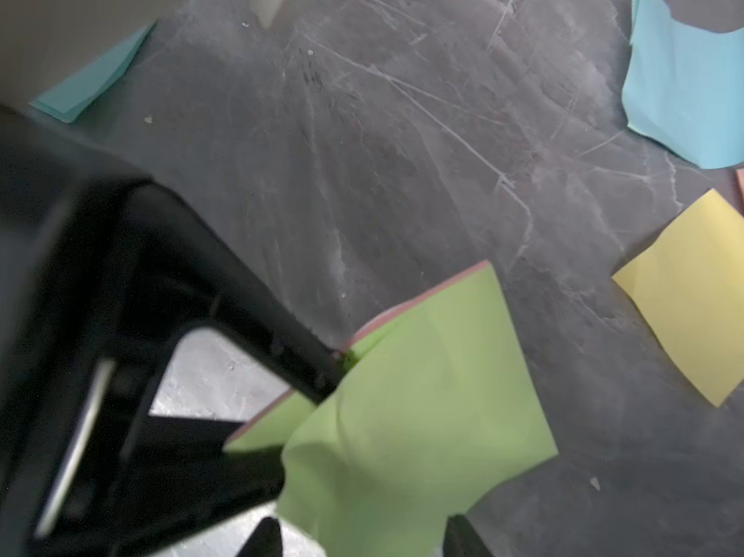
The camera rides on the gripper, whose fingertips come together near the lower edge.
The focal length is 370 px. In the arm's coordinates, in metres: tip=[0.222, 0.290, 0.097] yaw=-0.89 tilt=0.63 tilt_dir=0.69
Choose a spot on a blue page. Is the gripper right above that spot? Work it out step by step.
Blue page: at (686, 93)
Where the gripper would land: (353, 470)
Gap right in the picture: about 0.174 m
Gap up in the picture: about 0.180 m
Picture right, in the arm's axes = (cos(yaw), sin(yaw)) = (cos(-0.89), sin(-0.89)) = (0.629, -0.777)
Picture up, in the arm's axes = (-sin(yaw), cos(yaw)) = (0.777, 0.629)
Move = gap right * picture right + gap up * picture up = 0.174 * (0.629, -0.777) + 0.180 * (0.777, 0.629) = (0.249, -0.022) m
Goal = tip + move = (0.222, 0.290) + (0.249, -0.022) = (0.471, 0.268) m
Length of the move = sqrt(0.249^2 + (-0.022)^2) = 0.250 m
Lined up (within 0.02 m)? 0.250 >= 0.02, so no
